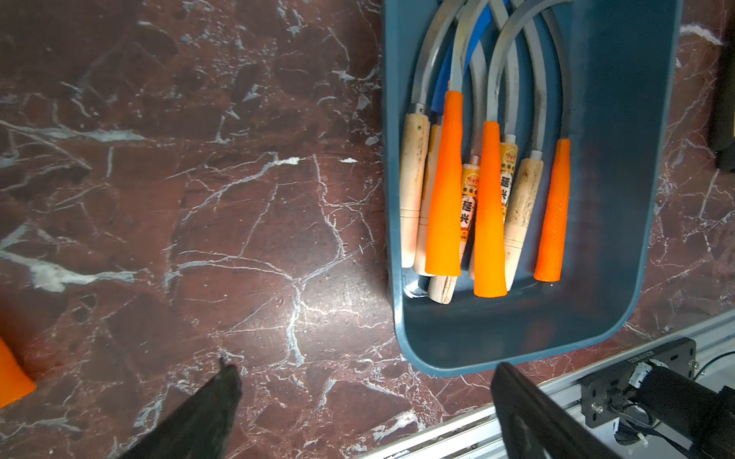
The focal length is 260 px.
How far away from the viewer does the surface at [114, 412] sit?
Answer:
Looks like 8.7 inches.
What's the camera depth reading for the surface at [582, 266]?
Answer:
Approximately 11.3 inches.
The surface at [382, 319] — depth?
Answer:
The camera is 10.5 inches from the surface at [382, 319].
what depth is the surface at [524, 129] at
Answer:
Estimated at 10.5 inches.
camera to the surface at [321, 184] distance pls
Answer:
I'd say 9.2 inches.
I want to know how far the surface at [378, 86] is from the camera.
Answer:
I'd estimate 9.1 inches.
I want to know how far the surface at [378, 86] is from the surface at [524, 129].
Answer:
Roughly 6.2 inches.
